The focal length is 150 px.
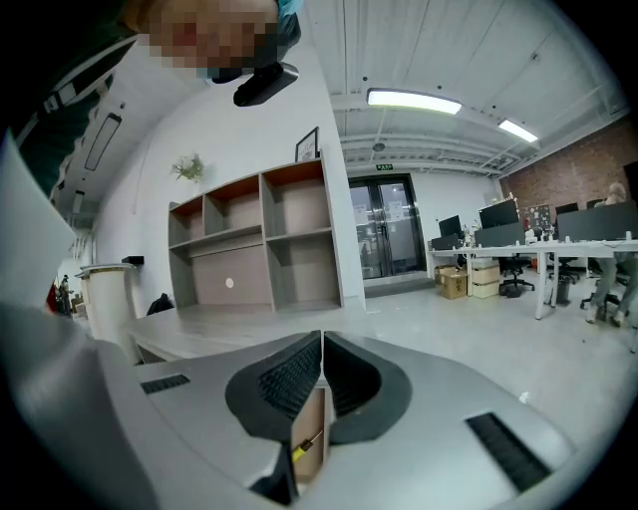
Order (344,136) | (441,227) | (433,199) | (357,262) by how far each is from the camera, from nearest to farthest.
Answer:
(357,262) < (344,136) < (441,227) < (433,199)

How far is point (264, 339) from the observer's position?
34.7 centimetres

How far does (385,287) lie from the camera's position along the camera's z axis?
11.144ft

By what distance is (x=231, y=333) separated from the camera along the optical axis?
38.6 centimetres

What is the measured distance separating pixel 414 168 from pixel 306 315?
14.649 ft

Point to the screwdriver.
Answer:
(306,448)

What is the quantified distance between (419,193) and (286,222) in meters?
4.070

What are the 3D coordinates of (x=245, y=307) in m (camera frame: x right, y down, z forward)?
(-0.357, 0.253, 0.661)

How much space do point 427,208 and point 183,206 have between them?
4525 mm

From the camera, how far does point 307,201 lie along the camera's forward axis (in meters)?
0.669

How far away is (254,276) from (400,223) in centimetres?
372.9

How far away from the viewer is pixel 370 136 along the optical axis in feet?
6.906

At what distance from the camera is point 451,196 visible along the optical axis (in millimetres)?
3125

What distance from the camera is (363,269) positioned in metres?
3.600

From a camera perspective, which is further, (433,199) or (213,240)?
(433,199)

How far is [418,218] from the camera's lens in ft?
10.928

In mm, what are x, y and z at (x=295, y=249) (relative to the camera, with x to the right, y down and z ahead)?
(-108, -27, 675)

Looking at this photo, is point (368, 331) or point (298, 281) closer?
point (368, 331)
